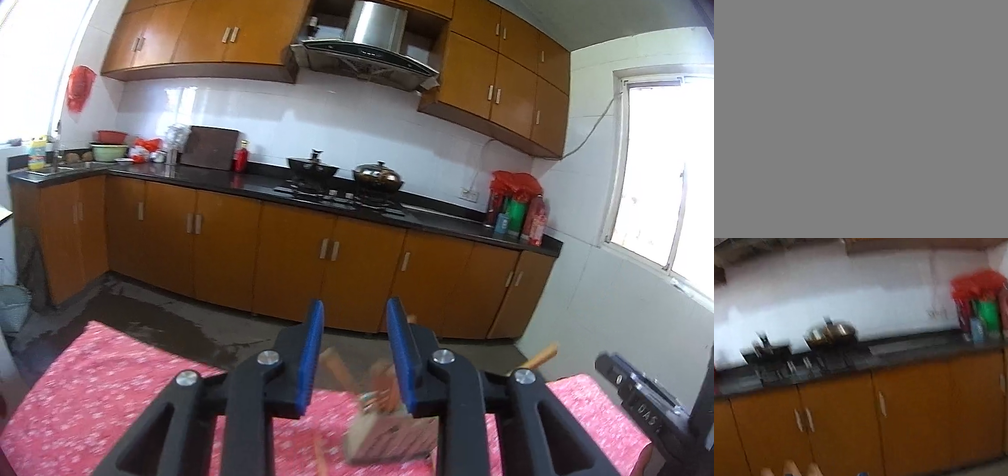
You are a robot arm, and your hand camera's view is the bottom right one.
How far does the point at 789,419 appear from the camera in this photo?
1.349 m

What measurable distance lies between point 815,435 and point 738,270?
1307 millimetres

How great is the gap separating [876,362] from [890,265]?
860 mm

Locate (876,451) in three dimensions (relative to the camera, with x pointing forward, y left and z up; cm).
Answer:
(141.8, -8.6, -50.1)

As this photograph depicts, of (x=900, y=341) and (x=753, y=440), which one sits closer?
(x=753, y=440)

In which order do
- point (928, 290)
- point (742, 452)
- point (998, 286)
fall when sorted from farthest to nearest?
1. point (928, 290)
2. point (998, 286)
3. point (742, 452)

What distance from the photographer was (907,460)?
1.447 meters

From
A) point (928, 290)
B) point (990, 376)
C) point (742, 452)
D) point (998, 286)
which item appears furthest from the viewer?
point (928, 290)

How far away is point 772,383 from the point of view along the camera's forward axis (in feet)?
4.388

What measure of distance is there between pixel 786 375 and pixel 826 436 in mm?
392

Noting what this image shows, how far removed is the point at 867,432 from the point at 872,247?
1.180 meters

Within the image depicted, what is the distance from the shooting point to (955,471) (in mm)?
1554

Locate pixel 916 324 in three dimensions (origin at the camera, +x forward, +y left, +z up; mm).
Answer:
(1957, -396, 247)

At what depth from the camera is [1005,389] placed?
4.814 ft

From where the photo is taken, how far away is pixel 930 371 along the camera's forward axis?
1.407 m

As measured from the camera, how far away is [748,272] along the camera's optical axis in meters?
1.803

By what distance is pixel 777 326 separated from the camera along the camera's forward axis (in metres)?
1.855

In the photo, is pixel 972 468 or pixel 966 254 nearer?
pixel 972 468

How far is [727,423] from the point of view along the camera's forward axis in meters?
1.310

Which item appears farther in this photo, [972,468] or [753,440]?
[972,468]

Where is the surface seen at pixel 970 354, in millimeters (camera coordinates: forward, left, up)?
(1422, -595, 36)

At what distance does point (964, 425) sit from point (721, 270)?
1865 mm

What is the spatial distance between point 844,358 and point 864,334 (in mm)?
395
